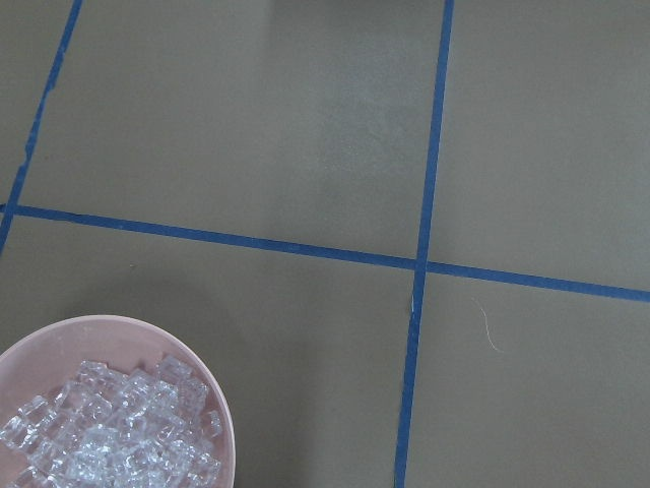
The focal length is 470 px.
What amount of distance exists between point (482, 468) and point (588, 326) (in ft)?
0.523

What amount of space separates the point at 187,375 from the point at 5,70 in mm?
387

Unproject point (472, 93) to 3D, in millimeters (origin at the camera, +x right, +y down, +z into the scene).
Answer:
(151, -155, 486)

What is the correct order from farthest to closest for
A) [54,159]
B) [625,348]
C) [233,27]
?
1. [233,27]
2. [54,159]
3. [625,348]

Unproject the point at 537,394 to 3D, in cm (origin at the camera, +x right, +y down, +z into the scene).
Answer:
(18.8, 13.5, 41.6)

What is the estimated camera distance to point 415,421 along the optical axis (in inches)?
16.22

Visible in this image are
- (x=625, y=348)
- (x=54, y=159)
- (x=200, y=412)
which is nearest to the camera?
(x=200, y=412)

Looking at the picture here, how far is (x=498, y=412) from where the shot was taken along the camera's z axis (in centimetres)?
41.3

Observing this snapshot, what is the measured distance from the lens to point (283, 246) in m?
0.450

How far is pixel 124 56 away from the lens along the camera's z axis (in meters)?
0.500

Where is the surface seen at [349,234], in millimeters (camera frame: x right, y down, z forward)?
(23, -8, 452)

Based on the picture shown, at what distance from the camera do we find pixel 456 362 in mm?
423

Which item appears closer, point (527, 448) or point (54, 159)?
point (527, 448)

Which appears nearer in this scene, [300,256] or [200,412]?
[200,412]

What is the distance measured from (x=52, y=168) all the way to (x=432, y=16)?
0.427 meters

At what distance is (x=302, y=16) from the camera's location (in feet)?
1.672

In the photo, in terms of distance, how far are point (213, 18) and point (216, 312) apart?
0.317 meters

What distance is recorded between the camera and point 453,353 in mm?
425

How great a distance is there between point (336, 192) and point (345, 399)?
193mm

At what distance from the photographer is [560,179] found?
1.518 ft

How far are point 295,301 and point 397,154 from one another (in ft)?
0.585

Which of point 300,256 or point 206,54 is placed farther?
point 206,54

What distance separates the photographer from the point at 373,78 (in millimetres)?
491
